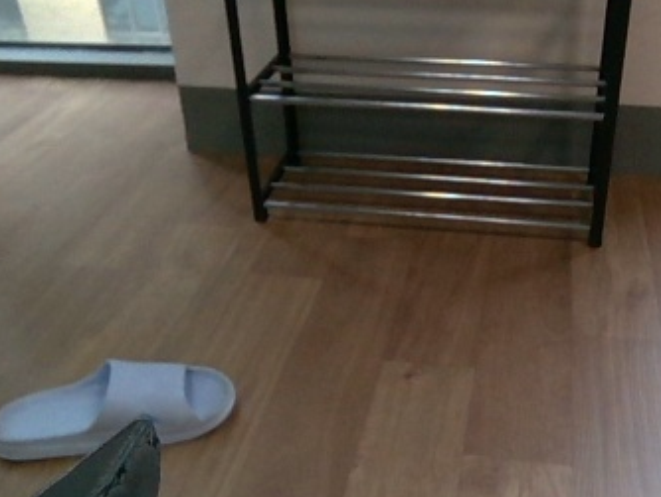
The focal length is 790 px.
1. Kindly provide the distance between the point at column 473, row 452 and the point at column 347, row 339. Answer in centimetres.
22.5
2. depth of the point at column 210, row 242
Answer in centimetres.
114.0
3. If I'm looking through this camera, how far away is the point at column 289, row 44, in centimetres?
130.6
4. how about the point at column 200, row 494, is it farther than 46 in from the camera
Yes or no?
no
